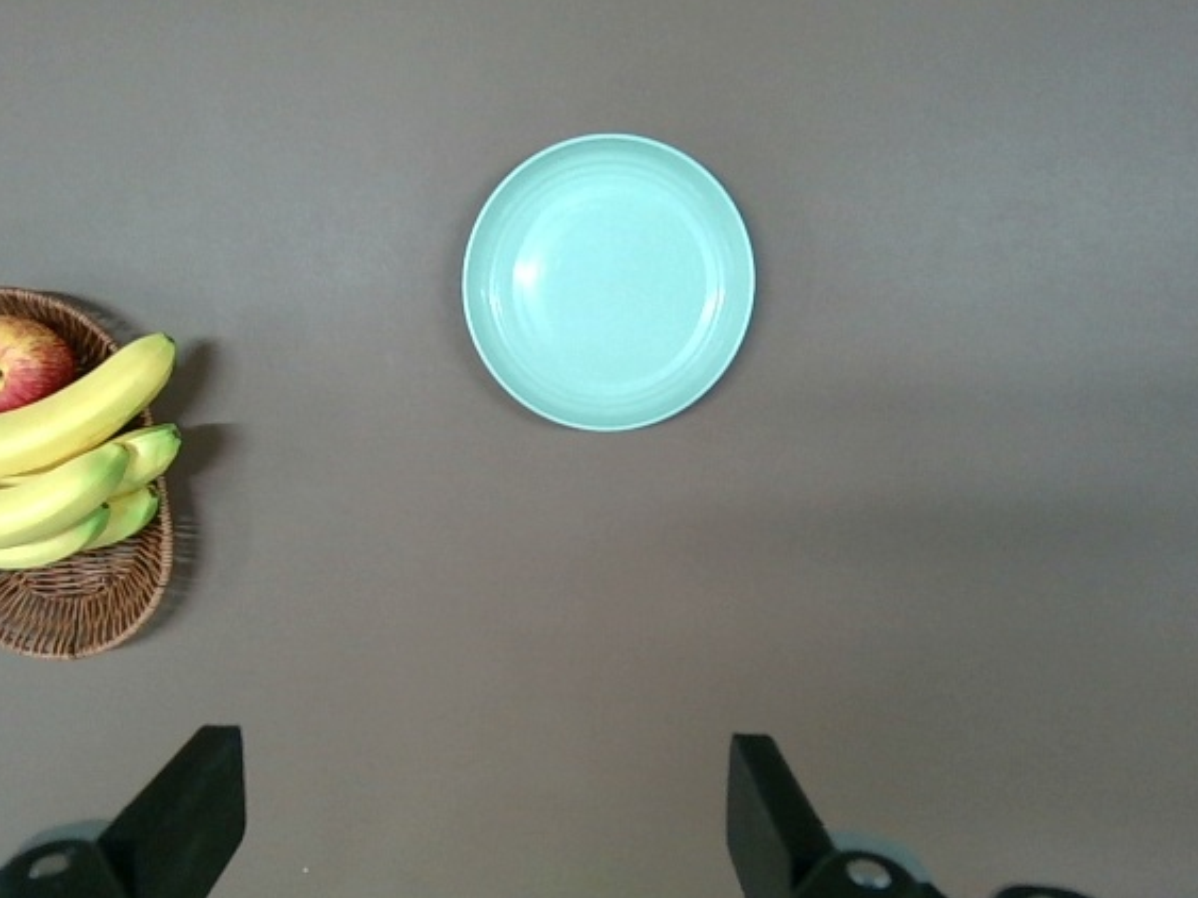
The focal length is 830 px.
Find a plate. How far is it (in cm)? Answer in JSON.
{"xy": [609, 256], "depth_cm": 57.5}
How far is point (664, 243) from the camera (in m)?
0.57
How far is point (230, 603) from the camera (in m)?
0.64
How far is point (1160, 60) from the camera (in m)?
0.54
